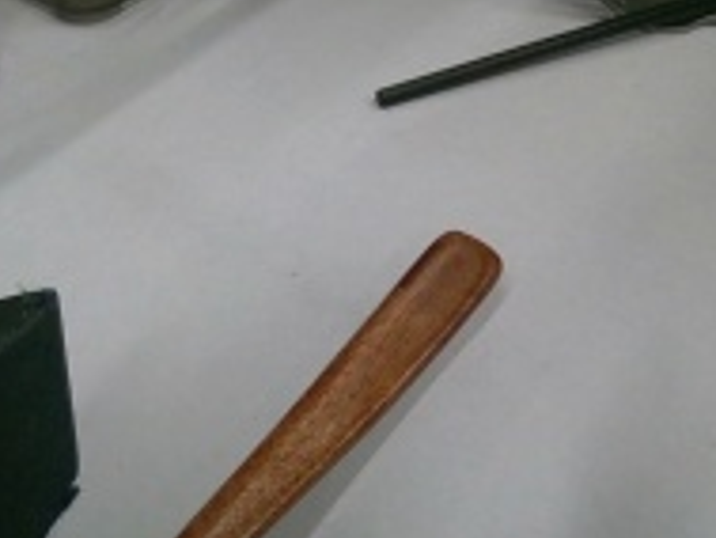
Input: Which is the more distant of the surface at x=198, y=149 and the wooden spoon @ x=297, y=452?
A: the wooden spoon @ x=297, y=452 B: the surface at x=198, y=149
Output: B
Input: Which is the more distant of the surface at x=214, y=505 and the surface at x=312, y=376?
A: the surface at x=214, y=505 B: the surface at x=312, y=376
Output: B
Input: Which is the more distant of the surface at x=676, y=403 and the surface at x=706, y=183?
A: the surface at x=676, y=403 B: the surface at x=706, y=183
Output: B
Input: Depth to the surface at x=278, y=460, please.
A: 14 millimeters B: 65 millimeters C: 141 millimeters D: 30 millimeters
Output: C
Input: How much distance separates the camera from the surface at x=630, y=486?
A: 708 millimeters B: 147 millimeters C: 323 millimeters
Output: B
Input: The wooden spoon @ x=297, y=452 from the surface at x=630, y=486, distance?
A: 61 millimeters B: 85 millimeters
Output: A
